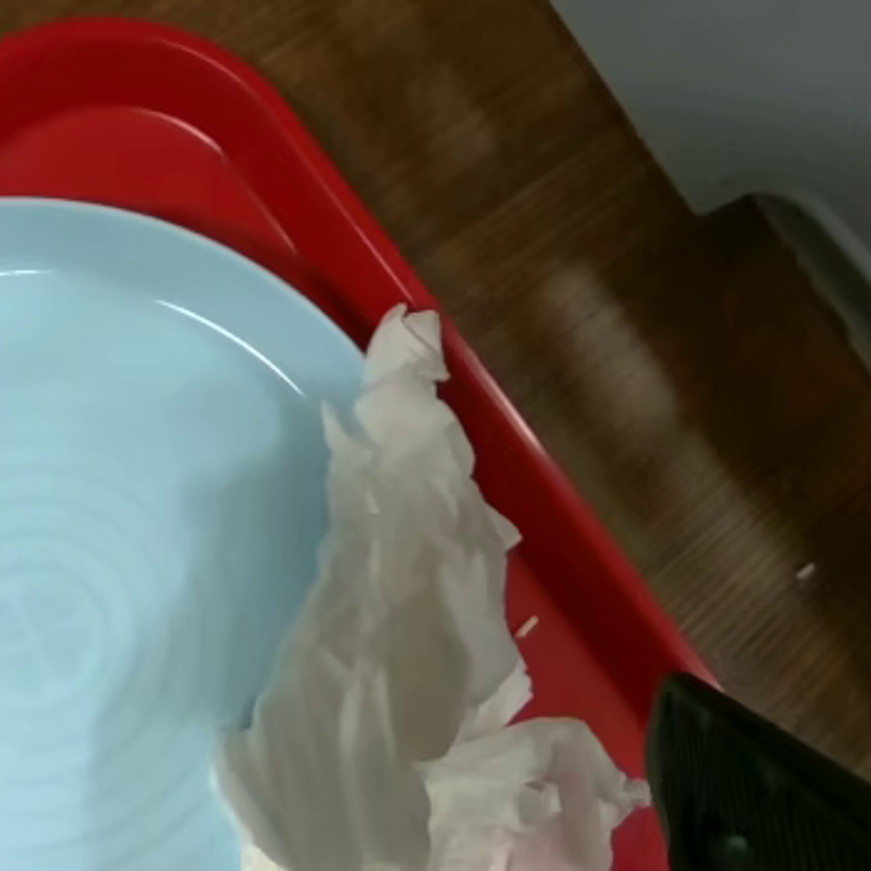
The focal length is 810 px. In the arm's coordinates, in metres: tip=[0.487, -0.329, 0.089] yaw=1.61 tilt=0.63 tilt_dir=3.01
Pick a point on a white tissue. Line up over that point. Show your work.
White tissue: pixel (378, 775)
Spot straight below the gripper: (281, 659)
Offset right in the image ~ 0.015 m
Offset up in the image ~ -0.017 m
Image right, in the arm's axes = (cos(yaw), sin(yaw)) = (cos(1.61), sin(1.61)) = (-0.039, 0.999)
Image up, in the arm's axes = (-sin(yaw), cos(yaw)) = (-0.999, -0.039)
Move = offset right * image right + offset up * image up = 0.015 * (-0.039, 0.999) + (-0.017) * (-0.999, -0.039) = (0.016, 0.016) m
New position = tip + move = (0.487, -0.329) + (0.016, 0.016) = (0.503, -0.313) m
Distance to move = sqrt(0.016**2 + 0.016**2) = 0.023 m
Lined up already (within 0.02 m)? 0.023 >= 0.02, so no
